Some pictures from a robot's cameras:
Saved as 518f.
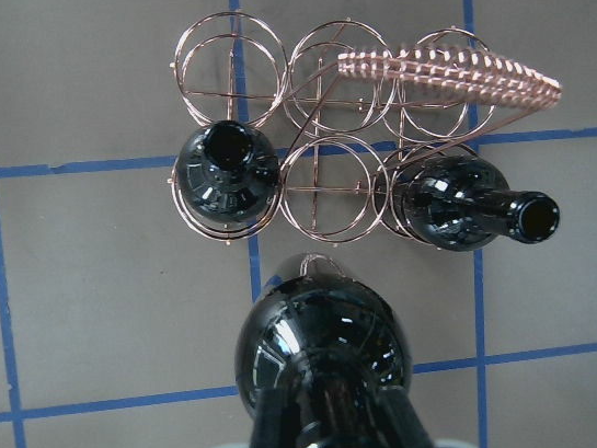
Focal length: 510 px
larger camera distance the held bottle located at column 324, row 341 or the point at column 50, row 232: point at column 50, row 232
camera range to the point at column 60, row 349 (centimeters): 50
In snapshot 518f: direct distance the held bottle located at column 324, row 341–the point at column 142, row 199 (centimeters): 35
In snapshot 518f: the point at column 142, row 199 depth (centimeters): 50
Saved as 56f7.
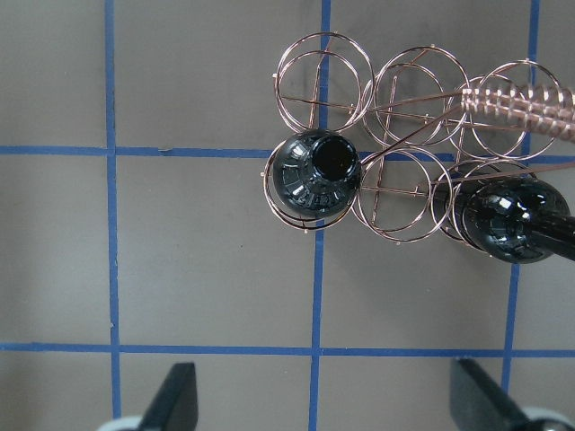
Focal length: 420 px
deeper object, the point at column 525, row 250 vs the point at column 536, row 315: point at column 536, row 315
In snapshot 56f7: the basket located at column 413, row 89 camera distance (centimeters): 48
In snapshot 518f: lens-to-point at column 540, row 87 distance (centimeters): 20
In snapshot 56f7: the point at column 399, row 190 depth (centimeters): 48
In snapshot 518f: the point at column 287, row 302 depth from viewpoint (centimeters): 21
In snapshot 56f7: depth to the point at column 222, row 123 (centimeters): 48
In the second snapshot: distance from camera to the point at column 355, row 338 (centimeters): 51
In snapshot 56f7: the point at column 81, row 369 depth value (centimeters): 51
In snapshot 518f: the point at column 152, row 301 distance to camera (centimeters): 51
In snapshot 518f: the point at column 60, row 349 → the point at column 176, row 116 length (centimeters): 26
